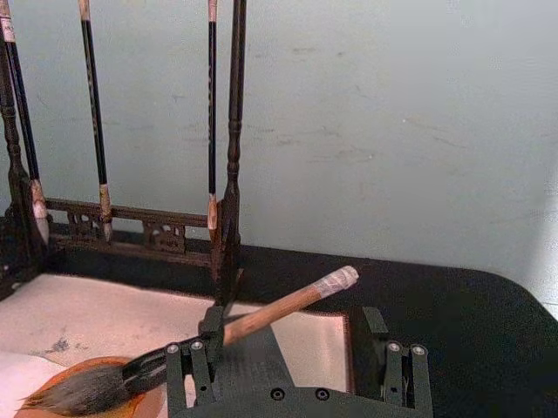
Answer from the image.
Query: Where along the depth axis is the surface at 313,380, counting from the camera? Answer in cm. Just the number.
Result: 29.9
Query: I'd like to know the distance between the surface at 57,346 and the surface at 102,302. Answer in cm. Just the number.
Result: 6.9
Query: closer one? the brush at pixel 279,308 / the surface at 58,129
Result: brush at pixel 279,308
